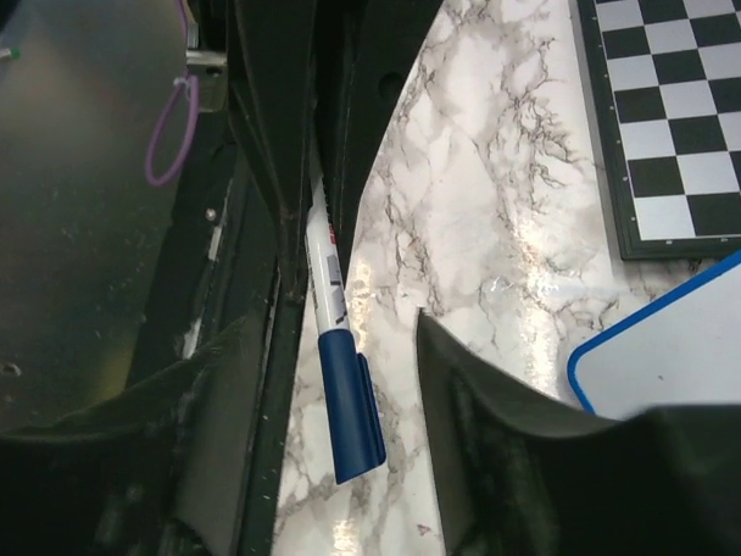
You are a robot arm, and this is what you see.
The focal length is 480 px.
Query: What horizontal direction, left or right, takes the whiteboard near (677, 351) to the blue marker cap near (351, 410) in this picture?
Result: Left
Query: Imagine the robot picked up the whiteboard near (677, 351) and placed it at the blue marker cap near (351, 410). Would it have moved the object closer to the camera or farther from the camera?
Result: Closer
